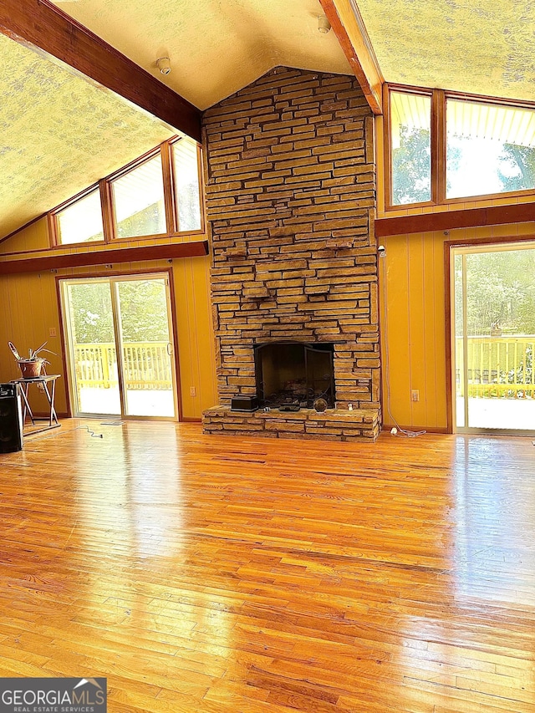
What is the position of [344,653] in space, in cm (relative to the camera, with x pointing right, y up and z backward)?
(31, -119, -211)

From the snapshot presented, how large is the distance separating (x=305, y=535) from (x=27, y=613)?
1.56m

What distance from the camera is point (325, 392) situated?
580 cm

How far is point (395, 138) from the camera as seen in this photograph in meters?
5.42

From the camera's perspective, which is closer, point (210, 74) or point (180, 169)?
point (210, 74)

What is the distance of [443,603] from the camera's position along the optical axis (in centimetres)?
243

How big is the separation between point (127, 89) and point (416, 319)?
3.45 meters

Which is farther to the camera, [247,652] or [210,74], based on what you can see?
[210,74]

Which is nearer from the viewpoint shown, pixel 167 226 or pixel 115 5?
pixel 115 5

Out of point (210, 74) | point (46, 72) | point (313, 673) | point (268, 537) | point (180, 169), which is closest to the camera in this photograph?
point (313, 673)

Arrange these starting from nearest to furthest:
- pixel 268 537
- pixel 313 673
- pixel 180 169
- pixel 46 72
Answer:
pixel 313 673 < pixel 268 537 < pixel 46 72 < pixel 180 169

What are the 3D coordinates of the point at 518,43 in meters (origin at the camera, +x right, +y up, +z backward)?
(1.65, 2.06, -3.45)

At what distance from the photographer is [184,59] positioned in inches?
186

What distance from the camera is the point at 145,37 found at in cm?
418

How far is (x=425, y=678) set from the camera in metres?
1.94

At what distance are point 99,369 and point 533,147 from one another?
18.7 feet

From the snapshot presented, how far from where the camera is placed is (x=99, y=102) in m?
5.01

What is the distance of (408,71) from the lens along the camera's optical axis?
4.75m

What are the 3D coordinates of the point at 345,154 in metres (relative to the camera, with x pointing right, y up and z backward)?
(0.81, 2.08, -5.42)

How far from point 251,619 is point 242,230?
443cm

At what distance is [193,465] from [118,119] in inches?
143

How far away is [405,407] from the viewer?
5.60 meters

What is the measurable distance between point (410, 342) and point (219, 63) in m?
3.34
